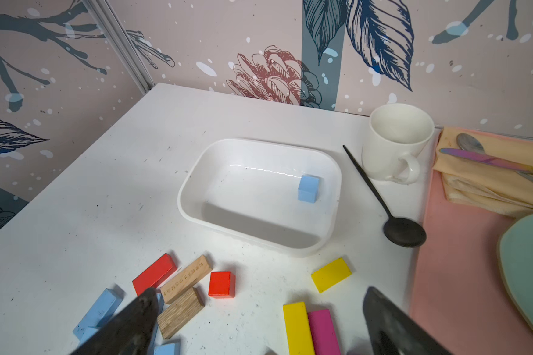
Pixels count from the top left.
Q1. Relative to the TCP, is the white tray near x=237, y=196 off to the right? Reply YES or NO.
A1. NO

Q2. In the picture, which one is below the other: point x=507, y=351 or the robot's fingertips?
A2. point x=507, y=351

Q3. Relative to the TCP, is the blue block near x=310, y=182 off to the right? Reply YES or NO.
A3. YES

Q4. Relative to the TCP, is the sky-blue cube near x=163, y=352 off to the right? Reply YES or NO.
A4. NO

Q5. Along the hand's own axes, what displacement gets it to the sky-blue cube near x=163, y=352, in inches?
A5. left 4.9in, down 8.4in, forward 3.1in

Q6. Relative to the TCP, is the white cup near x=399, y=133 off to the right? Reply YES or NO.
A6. YES

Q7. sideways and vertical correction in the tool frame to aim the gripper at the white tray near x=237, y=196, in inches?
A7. left 1.9in, down 4.4in

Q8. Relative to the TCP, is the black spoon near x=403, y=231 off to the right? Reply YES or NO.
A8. YES

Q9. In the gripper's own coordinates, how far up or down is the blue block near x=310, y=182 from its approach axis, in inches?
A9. down 2.7in

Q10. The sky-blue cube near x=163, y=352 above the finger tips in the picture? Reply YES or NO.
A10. NO

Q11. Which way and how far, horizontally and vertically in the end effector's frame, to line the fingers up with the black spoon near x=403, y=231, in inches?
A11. right 8.0in, down 4.1in

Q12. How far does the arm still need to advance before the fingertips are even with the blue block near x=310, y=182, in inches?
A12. 9.8in

